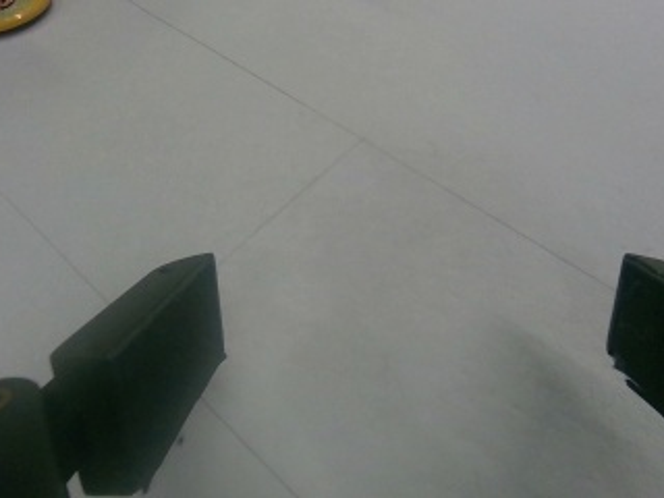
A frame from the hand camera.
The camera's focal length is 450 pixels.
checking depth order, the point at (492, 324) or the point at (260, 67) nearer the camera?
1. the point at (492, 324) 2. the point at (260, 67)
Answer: 1
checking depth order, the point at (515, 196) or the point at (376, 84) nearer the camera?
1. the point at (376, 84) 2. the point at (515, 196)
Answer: 2
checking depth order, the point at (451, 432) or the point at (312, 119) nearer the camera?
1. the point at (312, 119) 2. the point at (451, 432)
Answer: 2
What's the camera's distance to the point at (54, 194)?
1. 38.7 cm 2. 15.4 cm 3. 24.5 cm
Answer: 2
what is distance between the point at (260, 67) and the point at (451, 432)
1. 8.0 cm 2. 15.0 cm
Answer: 2
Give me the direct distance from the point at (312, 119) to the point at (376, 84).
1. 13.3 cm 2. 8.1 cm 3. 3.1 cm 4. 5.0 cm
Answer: 3
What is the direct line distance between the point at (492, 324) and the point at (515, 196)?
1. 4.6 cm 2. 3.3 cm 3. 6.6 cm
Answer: 1
